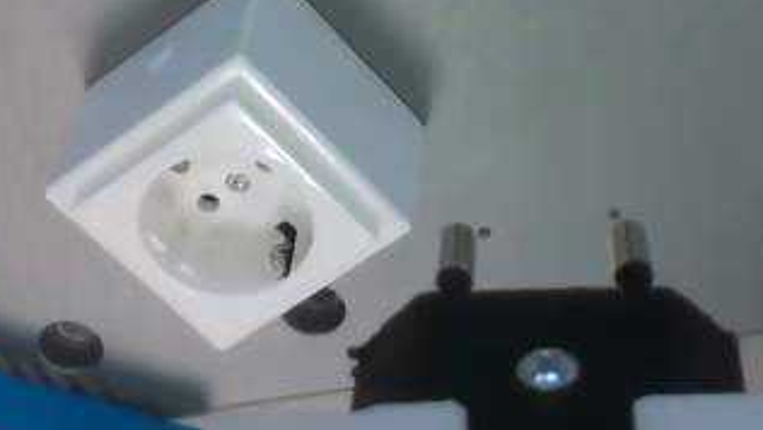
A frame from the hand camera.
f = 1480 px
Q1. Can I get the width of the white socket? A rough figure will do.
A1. To fit around the white socket, the fingers should spread 7 cm.

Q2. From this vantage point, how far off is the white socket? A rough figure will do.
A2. In camera coordinates, the white socket has a depth of 35 cm.

